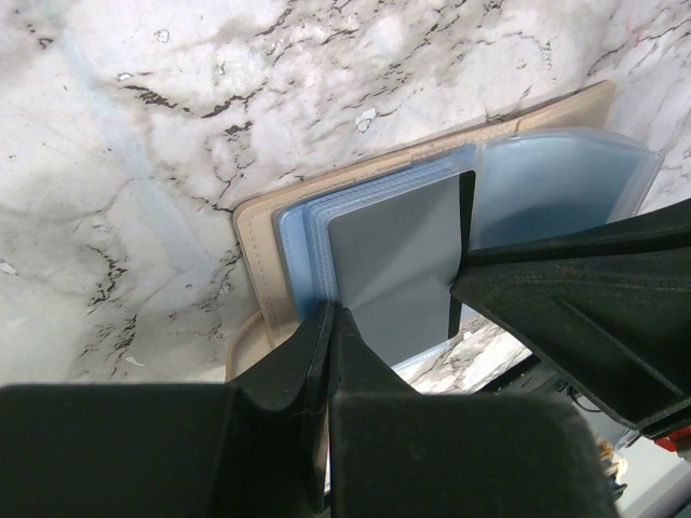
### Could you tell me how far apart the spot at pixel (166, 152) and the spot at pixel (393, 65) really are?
~6.6 centimeters.

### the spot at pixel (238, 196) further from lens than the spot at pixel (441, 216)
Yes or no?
No.

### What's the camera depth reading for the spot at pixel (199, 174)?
~10.8 centimeters.

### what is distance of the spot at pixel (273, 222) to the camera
~12.5 centimeters.

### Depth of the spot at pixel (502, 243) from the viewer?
~17.2 centimeters.

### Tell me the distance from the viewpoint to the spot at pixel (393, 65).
~11.8 centimeters.

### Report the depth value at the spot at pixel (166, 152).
~10.2 centimeters.

